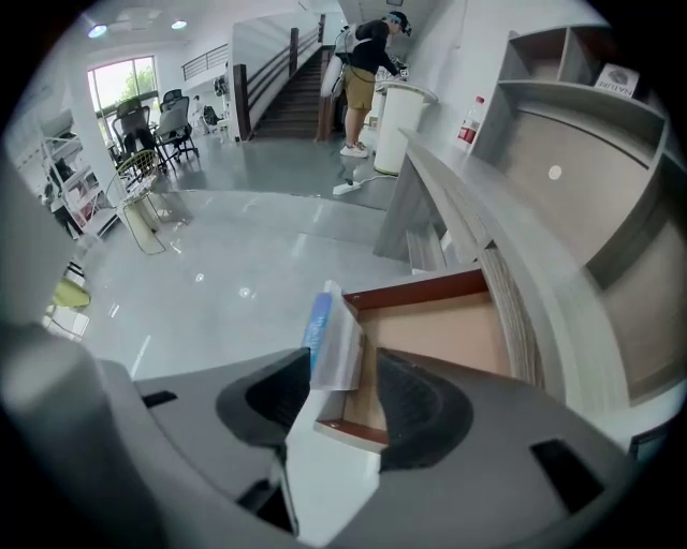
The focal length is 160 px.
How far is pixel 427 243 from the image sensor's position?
73.3 centimetres

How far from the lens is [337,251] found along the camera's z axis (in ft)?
3.293

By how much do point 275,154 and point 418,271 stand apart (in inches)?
69.28

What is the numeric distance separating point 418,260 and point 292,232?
2.676 ft

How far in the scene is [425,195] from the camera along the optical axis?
2.112 feet

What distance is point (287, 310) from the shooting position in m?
0.740

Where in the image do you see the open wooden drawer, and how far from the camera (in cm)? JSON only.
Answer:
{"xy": [429, 286], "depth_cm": 18.9}

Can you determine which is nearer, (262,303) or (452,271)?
(452,271)

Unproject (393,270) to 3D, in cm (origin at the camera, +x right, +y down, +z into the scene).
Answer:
(31.4, -1.4, 95.9)

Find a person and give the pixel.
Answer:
(369, 54)

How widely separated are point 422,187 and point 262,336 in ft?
3.176

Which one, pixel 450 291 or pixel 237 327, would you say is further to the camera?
pixel 237 327

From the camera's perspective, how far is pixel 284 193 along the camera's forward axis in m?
0.890

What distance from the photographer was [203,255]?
2.844 feet

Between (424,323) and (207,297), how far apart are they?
97.2cm

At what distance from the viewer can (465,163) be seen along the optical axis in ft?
0.799

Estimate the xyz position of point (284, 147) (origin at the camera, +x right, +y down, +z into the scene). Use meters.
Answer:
(-0.680, -1.503, 1.582)

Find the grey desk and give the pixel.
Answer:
(505, 248)

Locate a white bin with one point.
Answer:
[404, 117]

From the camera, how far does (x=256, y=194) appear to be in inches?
35.48

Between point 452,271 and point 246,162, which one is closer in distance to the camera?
point 452,271
